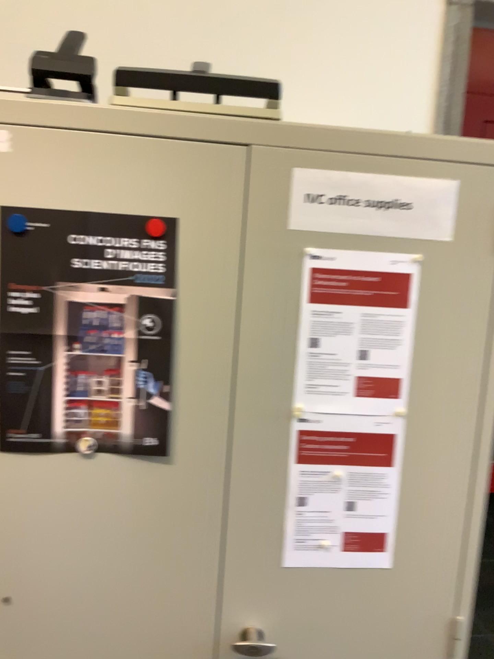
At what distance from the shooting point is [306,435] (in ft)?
3.31

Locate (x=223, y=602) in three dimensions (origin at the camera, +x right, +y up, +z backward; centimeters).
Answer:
(-4, -52, -103)

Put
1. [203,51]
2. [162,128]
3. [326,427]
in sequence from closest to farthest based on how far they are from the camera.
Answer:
1. [162,128]
2. [326,427]
3. [203,51]

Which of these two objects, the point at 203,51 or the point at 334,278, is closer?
the point at 334,278

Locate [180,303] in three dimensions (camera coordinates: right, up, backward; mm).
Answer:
(-115, 32, -962)

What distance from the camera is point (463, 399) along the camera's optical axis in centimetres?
103

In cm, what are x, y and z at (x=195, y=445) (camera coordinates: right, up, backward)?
(-9, -22, -99)

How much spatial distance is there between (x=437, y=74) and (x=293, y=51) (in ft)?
1.30

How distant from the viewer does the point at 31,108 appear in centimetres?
93

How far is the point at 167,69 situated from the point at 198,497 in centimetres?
103

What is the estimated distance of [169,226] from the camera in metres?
0.94

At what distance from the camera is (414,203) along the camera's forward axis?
0.98 meters

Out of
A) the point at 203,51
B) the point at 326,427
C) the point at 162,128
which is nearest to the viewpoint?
the point at 162,128

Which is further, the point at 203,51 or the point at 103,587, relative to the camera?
the point at 203,51

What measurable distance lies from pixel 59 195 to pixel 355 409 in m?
0.64

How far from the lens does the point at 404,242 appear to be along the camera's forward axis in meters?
0.99

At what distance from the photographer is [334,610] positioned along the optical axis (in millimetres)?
1056

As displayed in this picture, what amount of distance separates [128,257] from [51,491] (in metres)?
0.44

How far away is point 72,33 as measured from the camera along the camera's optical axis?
42.0 inches

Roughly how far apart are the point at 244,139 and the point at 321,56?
2.16 feet

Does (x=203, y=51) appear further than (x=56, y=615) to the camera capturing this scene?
Yes

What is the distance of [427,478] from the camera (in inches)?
40.9

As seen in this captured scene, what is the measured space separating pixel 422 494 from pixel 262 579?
0.34 m
